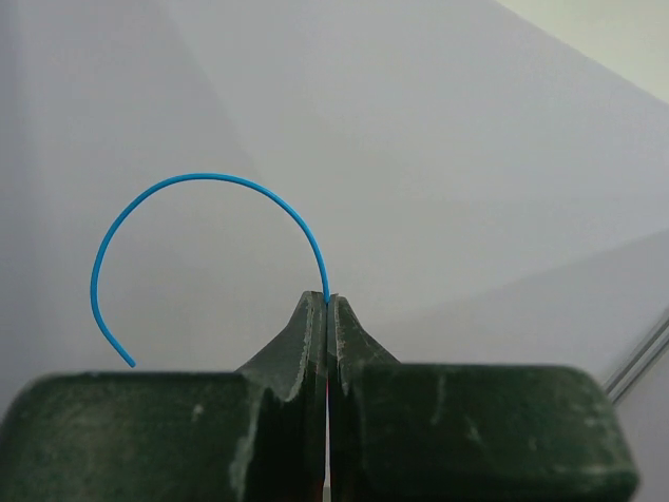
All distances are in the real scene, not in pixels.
* **range the spot at (96, 178) to the spot at (361, 113):** 38.2 centimetres
* **depth to the spot at (361, 113):** 58.7 centimetres
* **measured depth of the spot at (136, 89):** 53.9 centimetres
* **the spot at (3, 349) camera depth:** 66.4 centimetres
